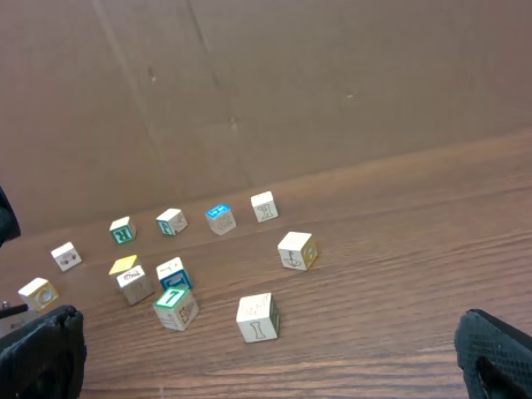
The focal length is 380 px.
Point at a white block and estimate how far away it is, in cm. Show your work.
Position in the image: (257, 316)
Edge pixels: (253, 295), (261, 340)
Size in pixels = sqrt((261 - 253)^2 + (340 - 295)^2) = 46 px
Physical size ≈ 4.0 cm
Depth = focal length * physical size / size in pixels = 380 * 4.0 / 46 = 33.0 cm
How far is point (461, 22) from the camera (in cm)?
51.5
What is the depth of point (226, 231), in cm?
54.3
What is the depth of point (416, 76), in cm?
55.5
